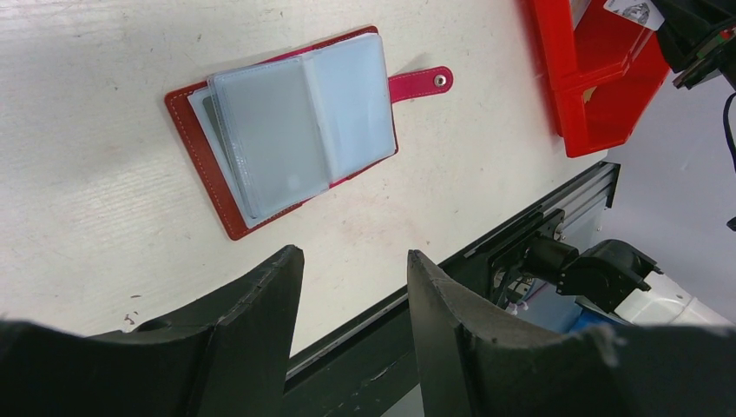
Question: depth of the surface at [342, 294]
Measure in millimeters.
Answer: 352 millimeters

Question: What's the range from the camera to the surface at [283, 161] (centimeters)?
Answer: 25.7 centimeters

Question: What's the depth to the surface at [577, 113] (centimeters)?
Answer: 44.8 centimeters

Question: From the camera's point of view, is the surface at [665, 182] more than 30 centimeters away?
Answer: yes

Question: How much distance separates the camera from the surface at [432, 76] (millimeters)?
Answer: 305 millimeters

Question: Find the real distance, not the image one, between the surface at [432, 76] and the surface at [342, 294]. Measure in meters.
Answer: 0.208 meters

